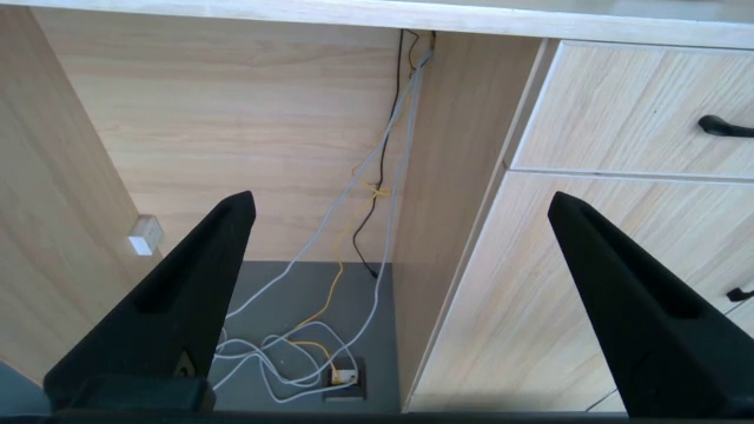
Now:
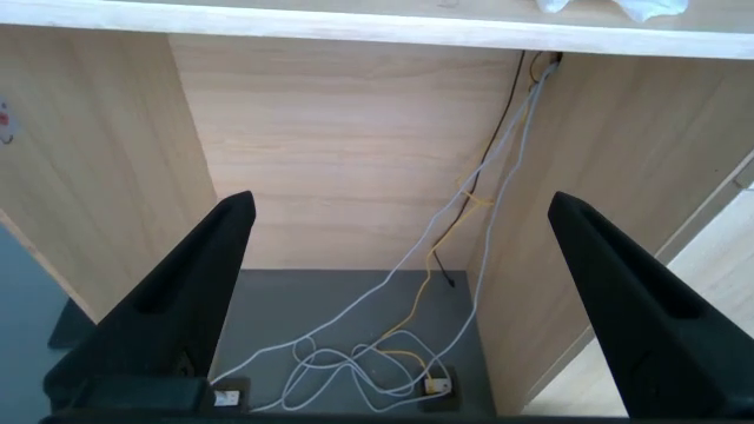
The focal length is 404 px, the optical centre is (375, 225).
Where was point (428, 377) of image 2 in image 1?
[332, 368]
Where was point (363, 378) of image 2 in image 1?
[269, 368]
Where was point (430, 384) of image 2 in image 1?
[336, 375]
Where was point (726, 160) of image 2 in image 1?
[497, 141]
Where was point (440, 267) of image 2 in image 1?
[360, 260]
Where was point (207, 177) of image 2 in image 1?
[111, 165]
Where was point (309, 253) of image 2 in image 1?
hidden
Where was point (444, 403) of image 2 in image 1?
[349, 393]
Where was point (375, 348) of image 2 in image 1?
[286, 338]
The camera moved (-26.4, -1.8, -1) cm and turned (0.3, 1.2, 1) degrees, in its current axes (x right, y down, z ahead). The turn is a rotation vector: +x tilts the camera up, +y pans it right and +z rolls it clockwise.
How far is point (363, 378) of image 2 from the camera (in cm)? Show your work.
In image 1: (269, 368)
Lens distortion: small
Without the rotation = (269, 368) rotated by (-0.3, -1.2, -1) degrees = (262, 373)
Disparity in x = 262 - 363 = -101 px
Pixels from centre = 262 - 375 = -113 px
Depth = (focal length * move right - pixels from centre * move ahead) / disparity = (404 * (-26.4) - (-113) * (-1)) / (-101) = (-10665.6 - 113) / (-101) = -10778.6 / (-101) = 106.7 cm
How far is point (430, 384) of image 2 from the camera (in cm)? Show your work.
In image 1: (336, 375)
Lens distortion: small
Without the rotation = (336, 375) rotated by (-0.3, -1.2, -1) degrees = (330, 378)
Disparity in x = 330 - 430 = -100 px
Pixels from centre = 330 - 375 = -45 px
Depth = (focal length * move right - pixels from centre * move ahead) / disparity = (404 * (-26.4) - (-45) * (-1)) / (-100) = (-10665.6 - 45) / (-100) = -10710.6 / (-100) = 107.1 cm
